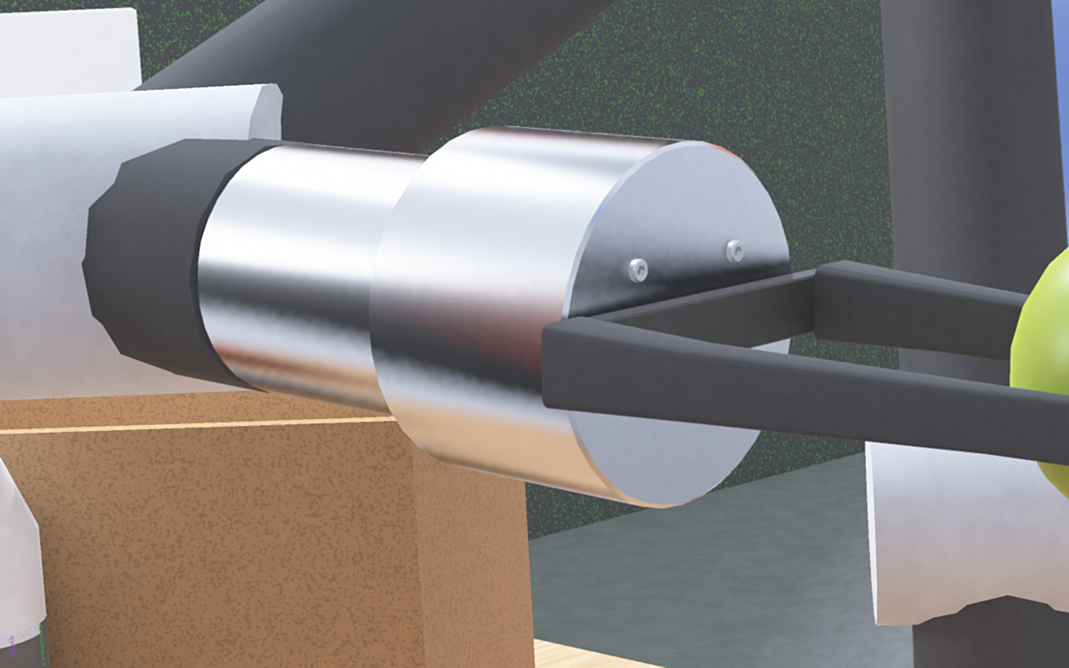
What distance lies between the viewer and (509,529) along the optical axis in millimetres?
1208

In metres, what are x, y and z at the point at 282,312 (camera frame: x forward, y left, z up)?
(0.572, 0.060, 0.005)

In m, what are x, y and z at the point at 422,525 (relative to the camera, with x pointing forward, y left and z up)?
(0.977, 0.046, -0.078)

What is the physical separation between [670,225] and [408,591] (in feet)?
1.55

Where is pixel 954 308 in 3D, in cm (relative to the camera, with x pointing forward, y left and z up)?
(52.9, -9.3, 0.6)

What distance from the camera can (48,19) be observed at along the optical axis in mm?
2975

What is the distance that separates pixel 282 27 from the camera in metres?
0.69

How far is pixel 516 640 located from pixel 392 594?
0.838 ft

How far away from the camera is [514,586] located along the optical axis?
3.984 feet

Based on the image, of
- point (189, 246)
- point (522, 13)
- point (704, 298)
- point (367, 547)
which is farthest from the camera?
point (367, 547)

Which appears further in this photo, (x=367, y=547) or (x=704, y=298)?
(x=367, y=547)

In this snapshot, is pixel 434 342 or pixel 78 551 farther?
pixel 78 551

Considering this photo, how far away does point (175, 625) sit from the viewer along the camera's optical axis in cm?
98.4

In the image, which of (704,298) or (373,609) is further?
(373,609)

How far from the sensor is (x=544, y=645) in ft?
4.76

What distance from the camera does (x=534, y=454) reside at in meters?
0.52

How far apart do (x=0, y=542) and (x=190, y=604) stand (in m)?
0.09

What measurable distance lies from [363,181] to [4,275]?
11.5cm

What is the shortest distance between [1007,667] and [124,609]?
36.2 centimetres

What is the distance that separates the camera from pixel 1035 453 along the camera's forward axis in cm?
42.7

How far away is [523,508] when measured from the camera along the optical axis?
1.26 meters

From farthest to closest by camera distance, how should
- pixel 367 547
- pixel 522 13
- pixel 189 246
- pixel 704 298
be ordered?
pixel 367 547 → pixel 522 13 → pixel 189 246 → pixel 704 298

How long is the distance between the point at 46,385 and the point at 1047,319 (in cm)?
31.1
